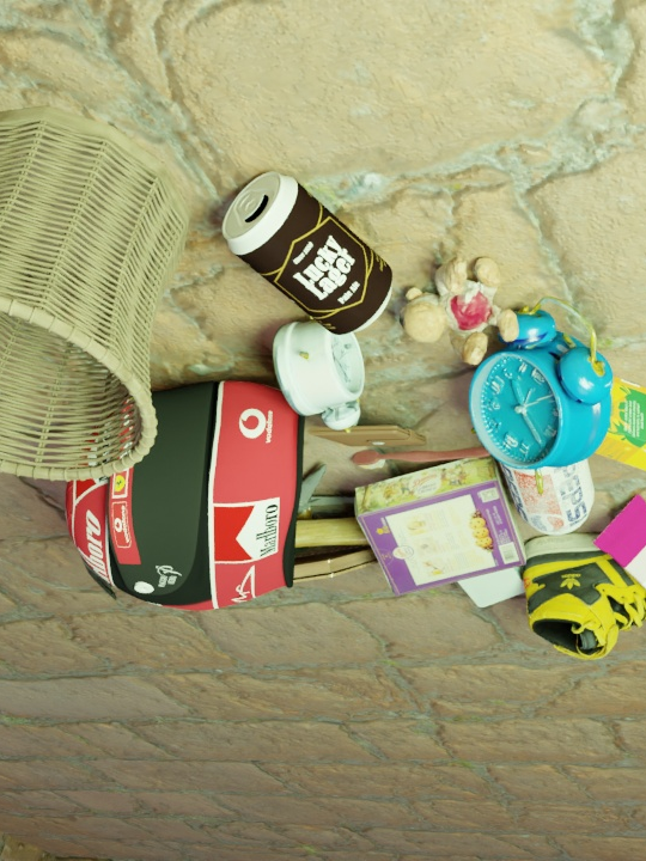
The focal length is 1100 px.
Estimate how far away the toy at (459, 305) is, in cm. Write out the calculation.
Edges: (400, 316), (517, 315)
Physical size ≈ 9.3 cm
Size in pixels = √((517 - 400)² + (316 - 315)²) = 117 px
Distance = focal length · physical size / size in pixels = 1100 · 9.3 / 117 = 87.4 cm
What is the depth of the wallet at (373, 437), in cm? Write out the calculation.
Edges: (312, 436), (422, 436)
Physical size ≈ 10.5 cm
Size in pixels = 422 - 312 = 110 px
Distance = focal length · physical size / size in pixels = 1100 · 10.5 / 110 = 105.0 cm
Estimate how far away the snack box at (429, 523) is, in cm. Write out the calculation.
Edges: (377, 558), (514, 520)
Physical size ≈ 14.6 cm
Size in pixels = √((514 - 377)² + (558 - 520)²) = 142 px
Distance = focal length · physical size / size in pixels = 1100 · 14.6 / 142 = 113.1 cm
